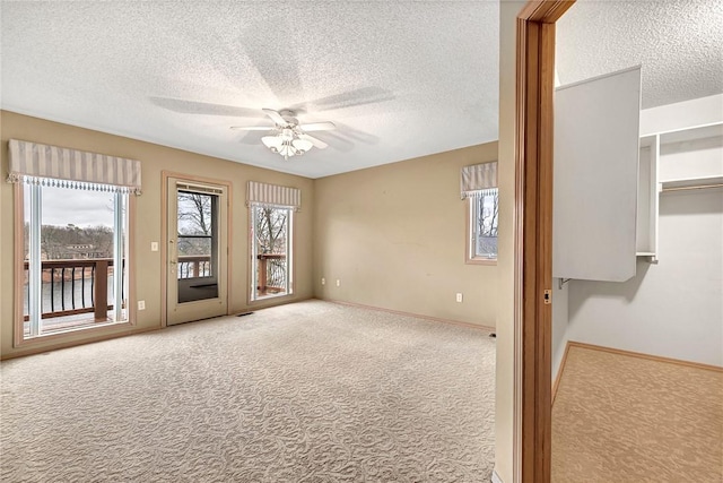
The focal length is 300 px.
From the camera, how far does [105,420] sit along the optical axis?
2057 mm

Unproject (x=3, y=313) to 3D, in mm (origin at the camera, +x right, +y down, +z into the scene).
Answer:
(-3645, 737, 3098)

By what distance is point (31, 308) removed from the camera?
331 cm

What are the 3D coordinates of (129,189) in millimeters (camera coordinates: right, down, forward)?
(-2960, -663, 3875)

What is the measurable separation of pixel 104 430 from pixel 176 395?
48cm

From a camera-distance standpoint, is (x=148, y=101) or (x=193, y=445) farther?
(x=148, y=101)

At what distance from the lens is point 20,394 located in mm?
2391

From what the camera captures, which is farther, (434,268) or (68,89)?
(434,268)

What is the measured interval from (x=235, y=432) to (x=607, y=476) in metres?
2.12

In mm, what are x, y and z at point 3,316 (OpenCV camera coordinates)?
(-3645, 760, 3098)

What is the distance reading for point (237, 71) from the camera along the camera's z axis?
237 centimetres

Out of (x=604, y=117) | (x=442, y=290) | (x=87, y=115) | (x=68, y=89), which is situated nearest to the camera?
(x=604, y=117)

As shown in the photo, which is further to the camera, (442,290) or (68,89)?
(442,290)

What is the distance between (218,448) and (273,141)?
2.55 m

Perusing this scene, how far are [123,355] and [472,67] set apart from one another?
428 centimetres

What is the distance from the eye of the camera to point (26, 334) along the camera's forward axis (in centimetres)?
327

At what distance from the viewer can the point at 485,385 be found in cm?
256

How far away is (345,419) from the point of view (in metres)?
2.07

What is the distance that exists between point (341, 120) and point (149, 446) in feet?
10.3

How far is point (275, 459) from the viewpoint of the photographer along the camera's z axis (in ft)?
5.61

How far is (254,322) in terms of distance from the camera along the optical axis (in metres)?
4.44

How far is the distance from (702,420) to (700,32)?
2.56 metres

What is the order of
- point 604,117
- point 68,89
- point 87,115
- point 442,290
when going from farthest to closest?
1. point 442,290
2. point 87,115
3. point 68,89
4. point 604,117
